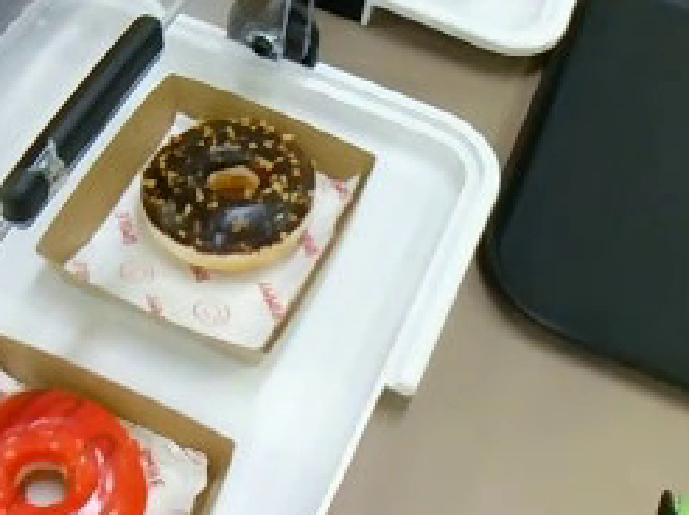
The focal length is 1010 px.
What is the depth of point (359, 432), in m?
0.475
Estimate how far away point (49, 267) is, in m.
0.513
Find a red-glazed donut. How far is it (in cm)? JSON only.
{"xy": [35, 432], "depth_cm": 43.1}
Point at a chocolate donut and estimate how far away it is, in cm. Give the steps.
Position in the image: (228, 186)
Opposite edges: (141, 194), (312, 194)
Size in pixels = 312 − 141 = 171 px
True size ≈ 9.1 cm
Depth = focal length × true size ÷ size in pixels = 1010 × 9.1 ÷ 171 = 53.7 cm
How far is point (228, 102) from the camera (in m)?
0.567
